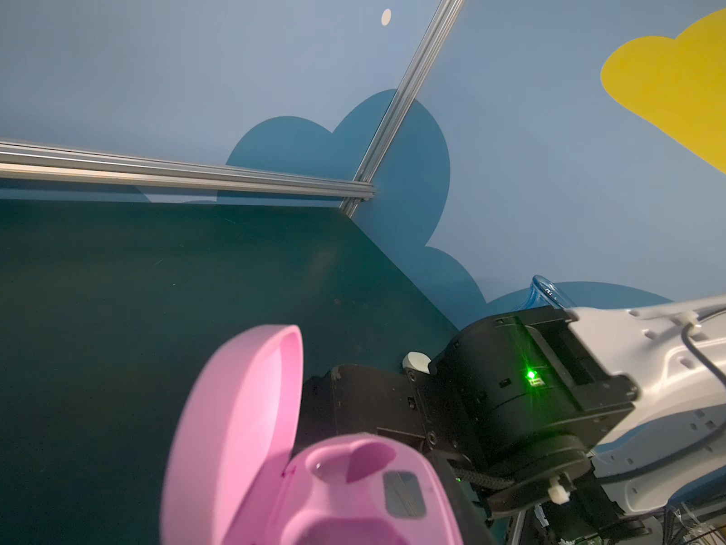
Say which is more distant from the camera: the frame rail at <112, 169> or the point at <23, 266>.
The frame rail at <112, 169> is the farther one.
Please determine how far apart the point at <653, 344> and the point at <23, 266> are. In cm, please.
About 58.3 cm apart.
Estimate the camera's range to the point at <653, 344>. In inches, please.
Maybe 7.3 in.
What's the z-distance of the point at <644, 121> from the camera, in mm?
Somewhere near 583 mm.
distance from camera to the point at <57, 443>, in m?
0.242 m, roughly.
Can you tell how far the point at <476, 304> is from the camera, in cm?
It's 78.5 cm away.
